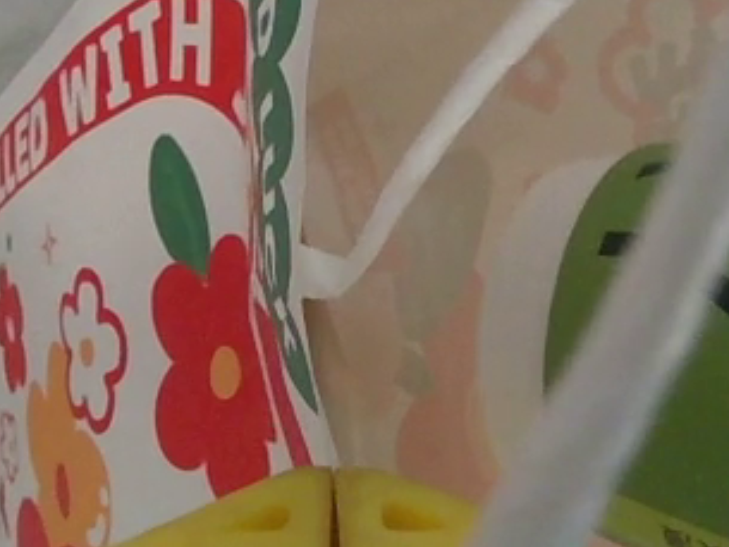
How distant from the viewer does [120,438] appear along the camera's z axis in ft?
0.621

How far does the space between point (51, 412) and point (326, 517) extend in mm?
156

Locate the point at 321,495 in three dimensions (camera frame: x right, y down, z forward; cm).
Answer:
(-0.4, 1.9, 8.5)

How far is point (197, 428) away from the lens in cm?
16.3

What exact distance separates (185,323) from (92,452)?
2.12 inches

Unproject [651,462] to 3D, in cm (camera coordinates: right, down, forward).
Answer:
(3.8, 2.5, 12.9)

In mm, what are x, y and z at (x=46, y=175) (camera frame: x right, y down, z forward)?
(-74, -23, 215)

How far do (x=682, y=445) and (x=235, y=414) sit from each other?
68mm

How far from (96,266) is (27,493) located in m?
0.082

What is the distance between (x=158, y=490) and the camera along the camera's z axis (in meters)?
0.177

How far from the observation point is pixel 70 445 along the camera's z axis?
0.212 m

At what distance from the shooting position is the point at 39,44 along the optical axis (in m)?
0.351

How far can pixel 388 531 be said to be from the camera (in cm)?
7.9

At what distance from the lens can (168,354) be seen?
0.559 feet

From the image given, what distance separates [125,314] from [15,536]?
0.110 meters

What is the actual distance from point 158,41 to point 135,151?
0.022 metres

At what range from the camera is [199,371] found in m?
0.161

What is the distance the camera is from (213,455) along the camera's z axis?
15.9cm
